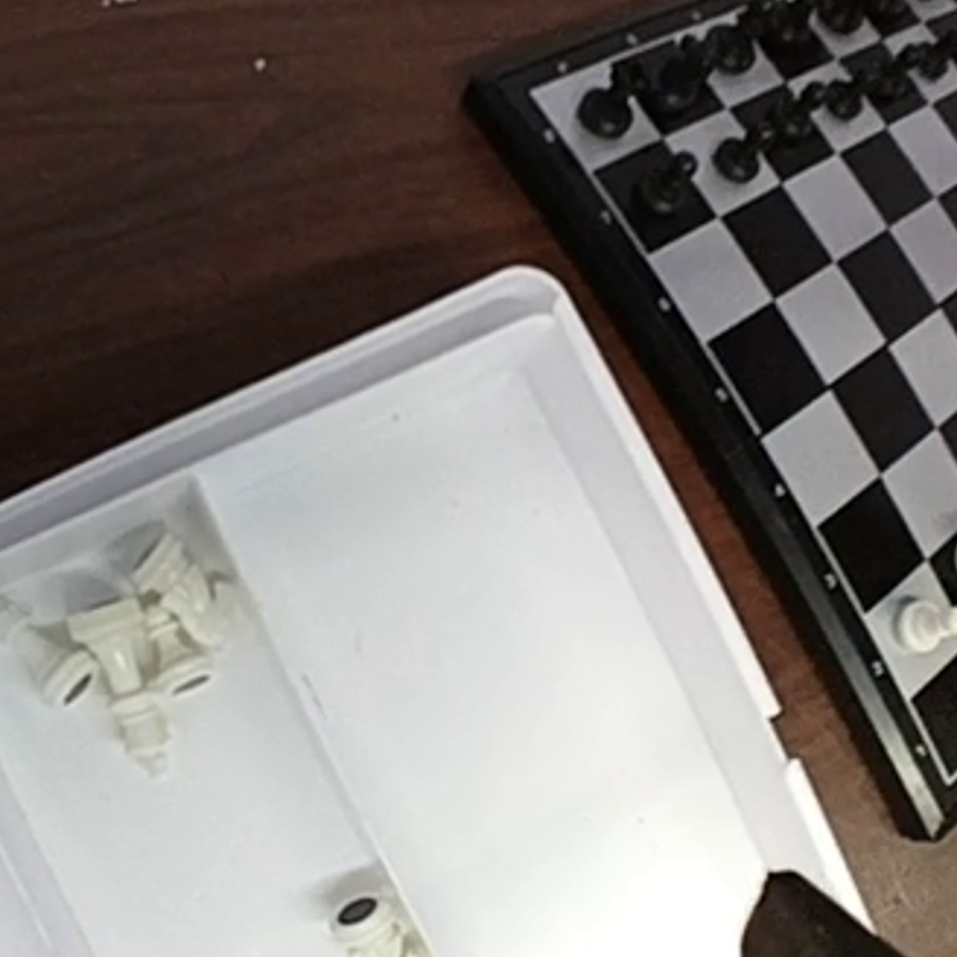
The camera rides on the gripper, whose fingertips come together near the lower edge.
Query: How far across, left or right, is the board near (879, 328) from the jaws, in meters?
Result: 0.170 right
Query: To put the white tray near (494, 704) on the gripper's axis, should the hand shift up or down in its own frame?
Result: down
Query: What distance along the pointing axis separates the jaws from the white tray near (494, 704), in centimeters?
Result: 14.1
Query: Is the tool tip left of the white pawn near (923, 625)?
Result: Yep
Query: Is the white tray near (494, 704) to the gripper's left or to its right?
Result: right
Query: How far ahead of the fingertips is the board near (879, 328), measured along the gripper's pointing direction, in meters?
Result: 0.218
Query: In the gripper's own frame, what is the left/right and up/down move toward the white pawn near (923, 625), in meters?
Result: 0.170 right, then 0.075 down
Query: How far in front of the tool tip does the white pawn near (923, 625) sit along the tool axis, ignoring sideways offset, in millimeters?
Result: 151
